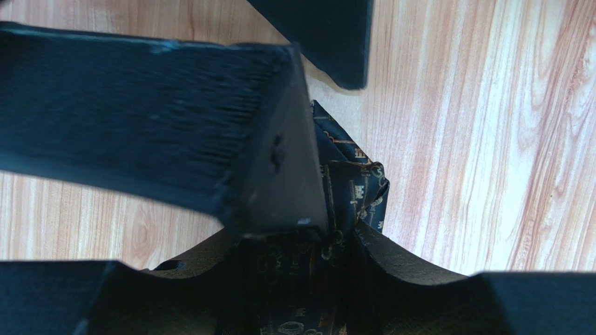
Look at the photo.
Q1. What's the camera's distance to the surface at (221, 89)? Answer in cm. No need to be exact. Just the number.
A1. 4

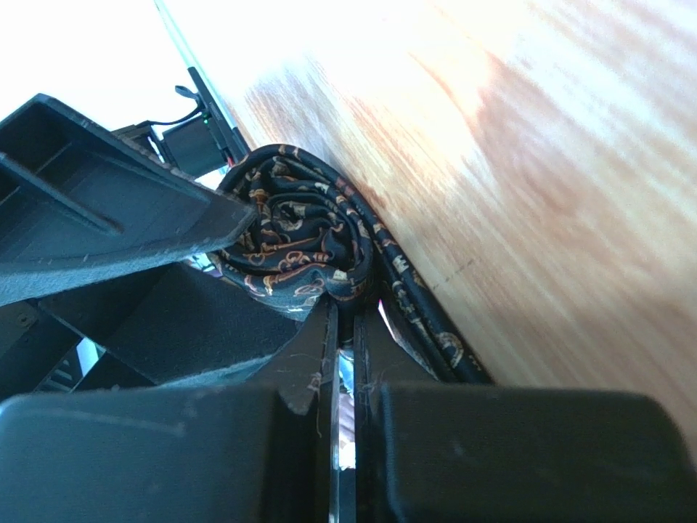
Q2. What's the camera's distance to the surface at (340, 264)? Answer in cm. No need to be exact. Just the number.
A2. 14

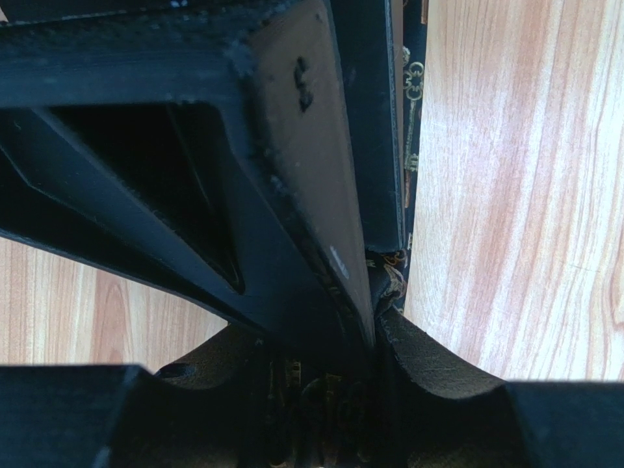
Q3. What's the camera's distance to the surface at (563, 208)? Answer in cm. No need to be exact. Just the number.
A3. 15

